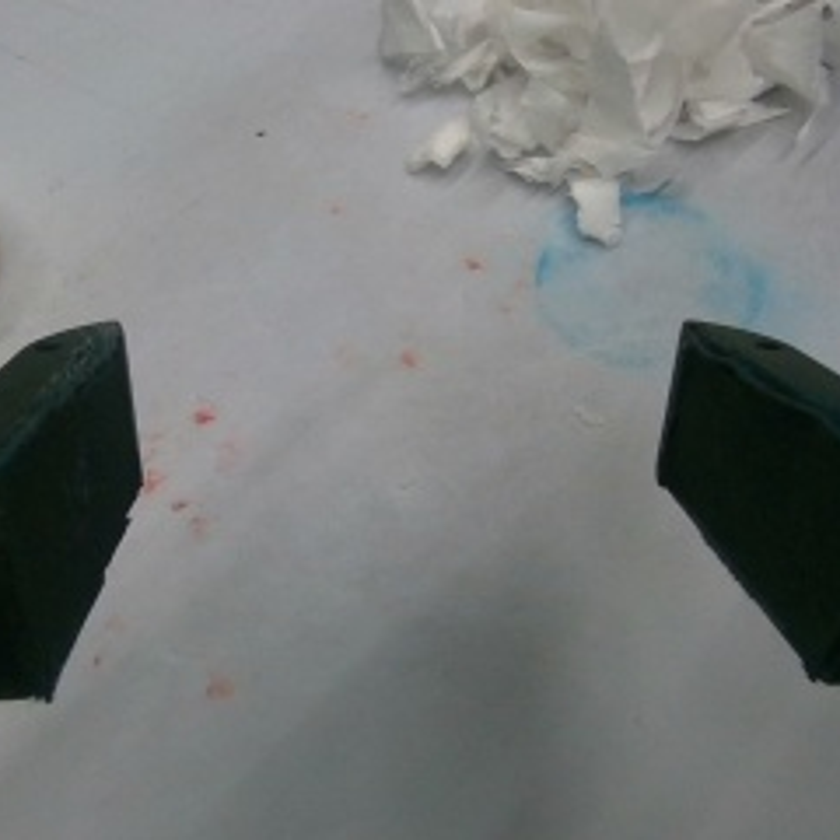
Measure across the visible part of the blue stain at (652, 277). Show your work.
Actual size ≈ 4.4 cm
Edges: (541, 303), (750, 256)
Apparent size = sqrt((750 - 541)^2 + (303 - 256)^2) = 214 px
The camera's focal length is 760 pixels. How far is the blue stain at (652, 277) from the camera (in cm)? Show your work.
Depth = focal length * actual size / apparent size = 760 * 4.4 / 214 = 15.6 cm
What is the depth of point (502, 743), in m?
0.12
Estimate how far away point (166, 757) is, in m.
0.12
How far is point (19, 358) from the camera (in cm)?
9.7
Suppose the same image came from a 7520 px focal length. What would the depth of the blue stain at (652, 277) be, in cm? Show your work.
Depth = focal length * actual size / apparent size = 7520 * 4.4 / 214 = 154.6 cm
